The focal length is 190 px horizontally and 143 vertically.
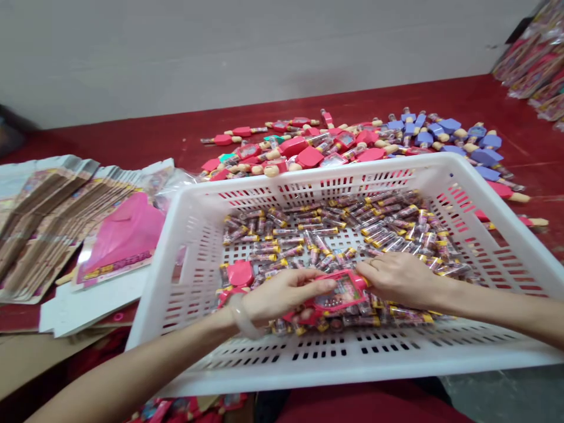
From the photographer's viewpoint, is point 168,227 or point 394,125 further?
point 394,125

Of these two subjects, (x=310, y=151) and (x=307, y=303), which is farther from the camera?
(x=310, y=151)

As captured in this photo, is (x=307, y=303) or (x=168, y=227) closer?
(x=307, y=303)

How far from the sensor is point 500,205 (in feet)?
0.822

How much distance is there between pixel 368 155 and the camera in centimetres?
45.4

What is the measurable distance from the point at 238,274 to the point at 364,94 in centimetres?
116.1

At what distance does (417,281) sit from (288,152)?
1.465 feet

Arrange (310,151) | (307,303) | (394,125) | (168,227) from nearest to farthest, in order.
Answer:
(307,303)
(168,227)
(310,151)
(394,125)

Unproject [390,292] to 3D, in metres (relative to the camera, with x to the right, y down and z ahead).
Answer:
(0.129, 0.127, 0.202)

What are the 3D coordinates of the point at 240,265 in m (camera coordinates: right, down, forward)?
(-0.134, 0.237, 0.648)

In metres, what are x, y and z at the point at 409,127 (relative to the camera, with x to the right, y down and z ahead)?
(0.449, -0.391, 0.589)

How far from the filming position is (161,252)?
357 mm

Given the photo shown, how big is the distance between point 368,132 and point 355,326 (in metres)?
0.664

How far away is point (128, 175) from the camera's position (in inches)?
30.46

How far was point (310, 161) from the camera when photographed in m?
0.442

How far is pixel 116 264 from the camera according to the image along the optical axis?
56.8 cm

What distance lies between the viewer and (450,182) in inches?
13.60

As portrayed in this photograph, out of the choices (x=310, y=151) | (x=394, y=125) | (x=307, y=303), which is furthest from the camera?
(x=394, y=125)

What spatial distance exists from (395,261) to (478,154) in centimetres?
60.6

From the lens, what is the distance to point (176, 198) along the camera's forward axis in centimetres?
41.2

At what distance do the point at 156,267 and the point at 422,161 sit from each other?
0.567 meters

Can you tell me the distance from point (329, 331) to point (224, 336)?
229 millimetres

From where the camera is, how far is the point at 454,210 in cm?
35.0
